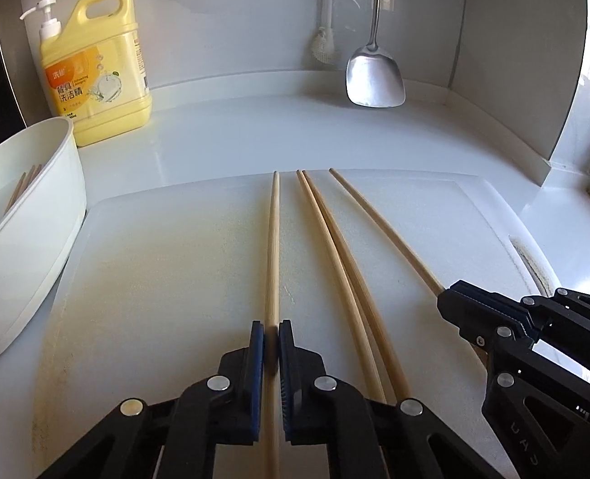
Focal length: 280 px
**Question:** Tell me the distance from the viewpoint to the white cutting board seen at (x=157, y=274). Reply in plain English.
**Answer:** The white cutting board seen at (x=157, y=274) appears at a camera distance of 0.149 metres.

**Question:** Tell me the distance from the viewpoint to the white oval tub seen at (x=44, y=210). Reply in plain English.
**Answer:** The white oval tub seen at (x=44, y=210) appears at a camera distance of 0.121 metres.

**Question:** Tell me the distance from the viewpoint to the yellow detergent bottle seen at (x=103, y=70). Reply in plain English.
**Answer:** The yellow detergent bottle seen at (x=103, y=70) appears at a camera distance of 0.237 metres.

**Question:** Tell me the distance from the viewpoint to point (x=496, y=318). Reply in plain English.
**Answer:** Point (x=496, y=318) appears at a camera distance of 0.097 metres.

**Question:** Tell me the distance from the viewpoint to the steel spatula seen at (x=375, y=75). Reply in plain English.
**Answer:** The steel spatula seen at (x=375, y=75) appears at a camera distance of 0.335 metres.

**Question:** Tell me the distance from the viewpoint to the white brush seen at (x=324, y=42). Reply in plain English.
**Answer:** The white brush seen at (x=324, y=42) appears at a camera distance of 0.347 metres.

